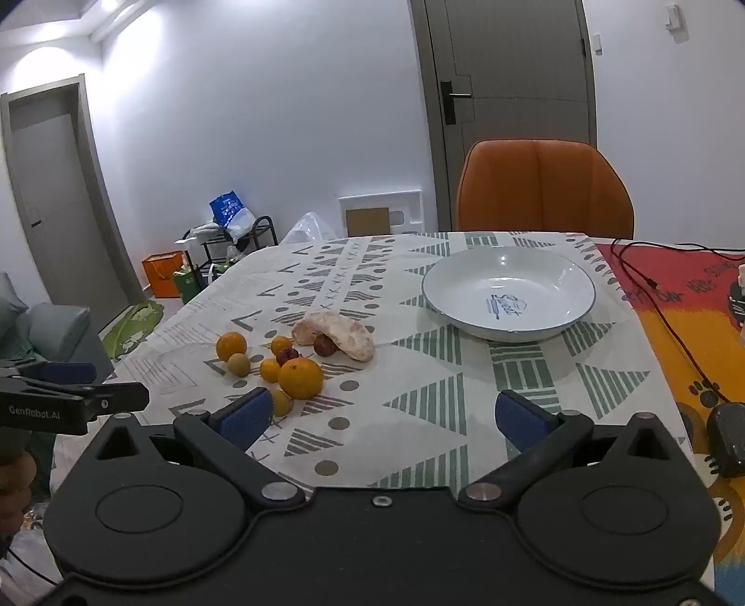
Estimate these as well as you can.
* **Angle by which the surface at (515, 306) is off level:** 2 degrees
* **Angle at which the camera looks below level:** 30 degrees
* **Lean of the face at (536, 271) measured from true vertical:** 52 degrees
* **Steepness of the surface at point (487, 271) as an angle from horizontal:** 38 degrees
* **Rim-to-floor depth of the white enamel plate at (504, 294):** 1.3 inches
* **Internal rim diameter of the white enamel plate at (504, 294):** 7.5 inches
